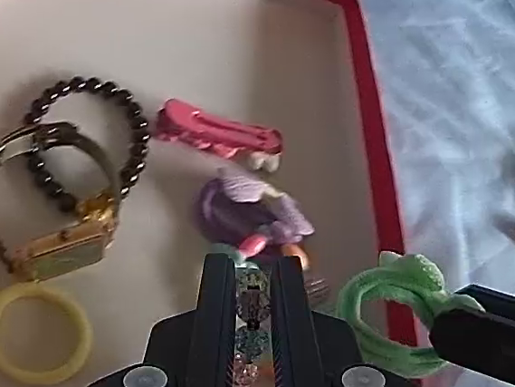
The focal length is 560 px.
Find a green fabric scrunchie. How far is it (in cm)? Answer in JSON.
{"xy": [408, 280], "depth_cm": 16.4}
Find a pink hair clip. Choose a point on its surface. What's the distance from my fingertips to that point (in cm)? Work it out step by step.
Where the fingertips would meet: pixel (248, 278), depth ≈ 13.1 cm
Pink hair clip: pixel (182, 120), depth ≈ 24.4 cm
Forward = object depth - fingertip depth = 24.4 - 13.1 = 11.3 cm
Right of the fingertips ≈ -2.9 cm
Down from the fingertips ≈ -4.0 cm
Straight-line distance = sqrt(forward^2 + right^2 + down^2) = sqrt(11.3^2 + (-2.9)^2 + (-4.0)^2) = 12.3 cm
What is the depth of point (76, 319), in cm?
18.2
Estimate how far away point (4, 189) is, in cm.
20.6
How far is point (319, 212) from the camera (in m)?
0.256
